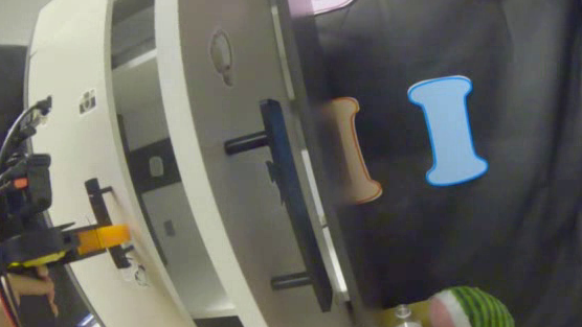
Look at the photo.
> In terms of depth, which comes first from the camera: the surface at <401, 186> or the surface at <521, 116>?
the surface at <521, 116>
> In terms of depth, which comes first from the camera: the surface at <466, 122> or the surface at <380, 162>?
the surface at <466, 122>
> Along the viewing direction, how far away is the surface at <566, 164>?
38.6cm
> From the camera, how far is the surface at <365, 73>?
51.0cm
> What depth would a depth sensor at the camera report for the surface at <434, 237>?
49.9cm
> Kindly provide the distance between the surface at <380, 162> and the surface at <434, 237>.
17.2cm
